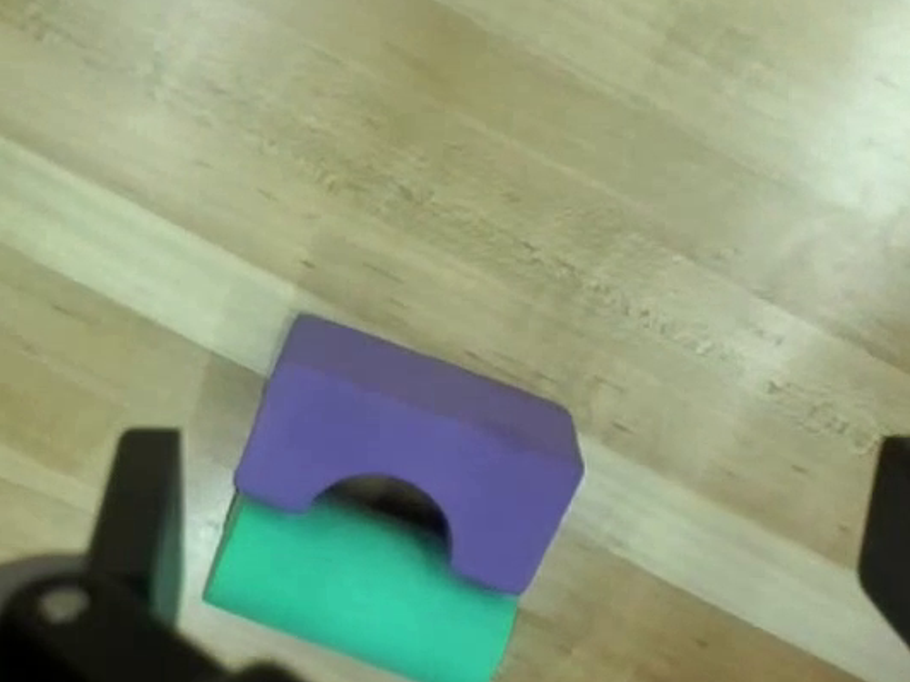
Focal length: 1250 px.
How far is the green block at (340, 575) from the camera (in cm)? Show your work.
True span ≈ 7.4 cm
Opposite edges: (226, 533), (508, 638)
Span in the image = √((508 - 226)² + (638 - 533)²) = 301 px
Depth = focal length × true span / span in the image = 1250 × 7.4 / 301 = 30.7 cm
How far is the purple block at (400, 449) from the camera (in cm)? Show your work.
True span ≈ 7.5 cm
Opposite edges: (264, 398), (565, 511)
Span in the image = √((565 - 264)² + (511 - 398)²) = 322 px
Depth = focal length × true span / span in the image = 1250 × 7.5 / 322 = 29.1 cm
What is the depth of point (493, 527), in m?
0.297
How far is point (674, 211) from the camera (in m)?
0.307
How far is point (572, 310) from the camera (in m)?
0.317
